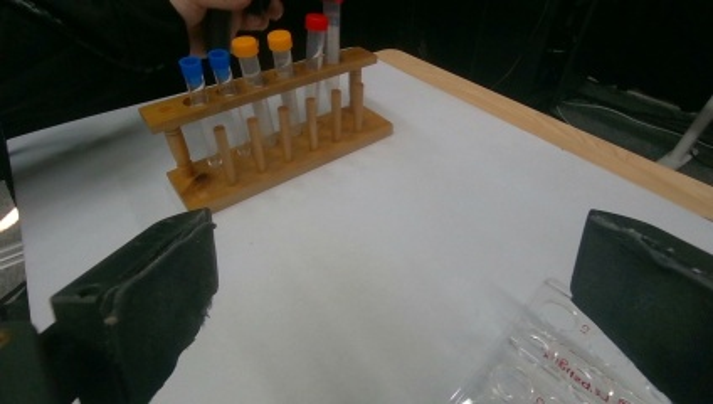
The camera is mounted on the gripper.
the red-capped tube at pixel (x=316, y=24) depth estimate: 34.0 cm.
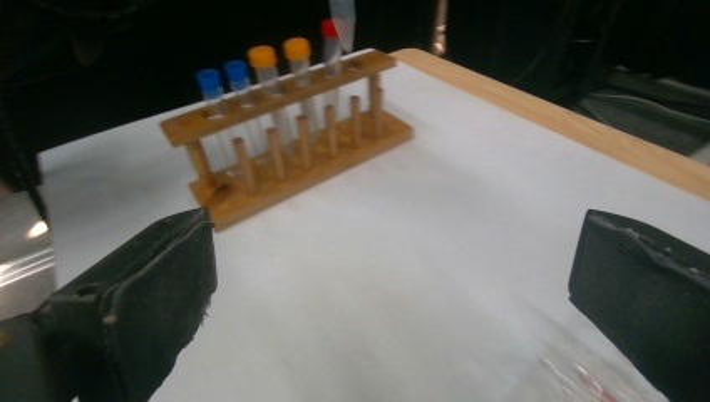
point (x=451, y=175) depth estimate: 37.3 cm.
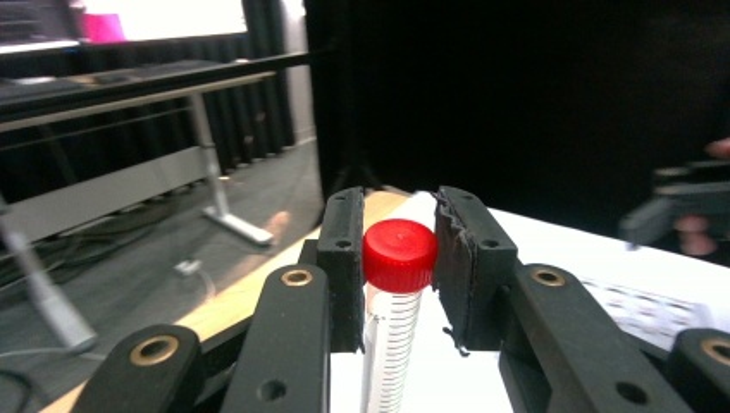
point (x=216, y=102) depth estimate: 216.9 cm.
